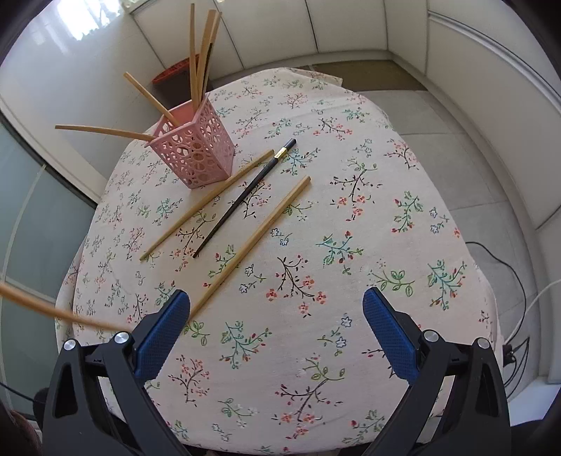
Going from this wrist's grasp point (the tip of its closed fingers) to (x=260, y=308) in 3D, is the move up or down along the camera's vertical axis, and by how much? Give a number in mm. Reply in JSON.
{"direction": "down", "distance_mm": 36}

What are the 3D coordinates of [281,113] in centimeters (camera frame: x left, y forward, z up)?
(-0.8, 32.5, 19.8)

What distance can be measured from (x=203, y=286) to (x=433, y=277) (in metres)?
0.236

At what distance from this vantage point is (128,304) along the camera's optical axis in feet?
0.775

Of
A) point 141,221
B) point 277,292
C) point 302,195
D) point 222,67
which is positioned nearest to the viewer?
point 277,292

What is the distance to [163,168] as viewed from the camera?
1.136 feet

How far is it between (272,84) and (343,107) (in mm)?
180

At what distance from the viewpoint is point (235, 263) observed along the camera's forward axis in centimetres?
22.2

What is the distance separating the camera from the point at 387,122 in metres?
0.263

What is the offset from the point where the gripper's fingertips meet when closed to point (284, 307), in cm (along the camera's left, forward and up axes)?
(-0.5, 6.0, -3.3)

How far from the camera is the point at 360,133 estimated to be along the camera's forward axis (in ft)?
0.853

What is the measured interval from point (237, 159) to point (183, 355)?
265mm

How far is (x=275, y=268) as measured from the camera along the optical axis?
21.0cm

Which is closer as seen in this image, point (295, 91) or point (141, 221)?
point (141, 221)

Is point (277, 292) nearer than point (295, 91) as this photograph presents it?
Yes

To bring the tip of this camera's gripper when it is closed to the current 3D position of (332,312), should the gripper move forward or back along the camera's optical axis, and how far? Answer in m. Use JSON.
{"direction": "forward", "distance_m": 0.047}

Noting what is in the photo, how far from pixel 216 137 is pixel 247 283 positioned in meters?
0.184

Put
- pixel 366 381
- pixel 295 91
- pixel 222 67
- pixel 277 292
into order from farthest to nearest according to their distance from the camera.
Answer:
pixel 222 67 > pixel 295 91 > pixel 277 292 > pixel 366 381

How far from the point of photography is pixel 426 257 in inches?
6.70

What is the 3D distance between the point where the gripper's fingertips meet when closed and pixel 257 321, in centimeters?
8.0

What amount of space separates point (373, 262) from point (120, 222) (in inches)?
15.74

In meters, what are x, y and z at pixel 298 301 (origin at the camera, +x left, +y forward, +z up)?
(-0.020, 0.189, -0.063)

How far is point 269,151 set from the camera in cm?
27.8

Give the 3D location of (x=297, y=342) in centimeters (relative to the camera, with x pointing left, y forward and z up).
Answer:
(-1.8, 17.2, -9.8)

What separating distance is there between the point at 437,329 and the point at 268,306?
0.162 metres

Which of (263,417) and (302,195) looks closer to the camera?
(263,417)

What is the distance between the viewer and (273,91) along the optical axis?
36.5 centimetres
